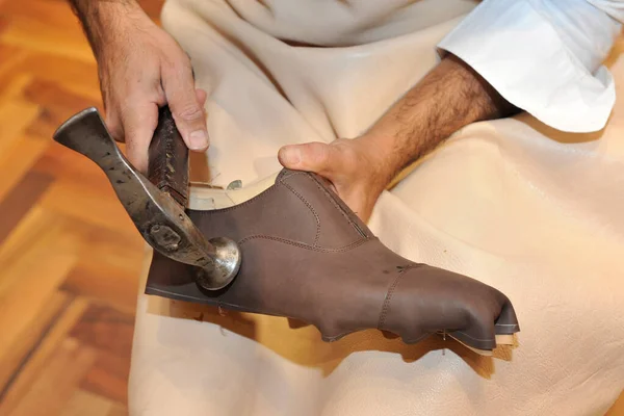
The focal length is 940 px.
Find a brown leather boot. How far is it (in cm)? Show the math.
Location: (333, 273)
Edge pixels: (155, 254), (517, 322)
Span in the image = sqrt((517 - 155)**2 + (322 - 254)**2) = 368 px
Real span ~ 28.5 cm
Distance = focal length * real span / span in the image = 940 * 28.5 / 368 = 72.8 cm
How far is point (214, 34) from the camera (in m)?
0.926
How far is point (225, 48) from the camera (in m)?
0.920
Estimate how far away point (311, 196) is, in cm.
75.1
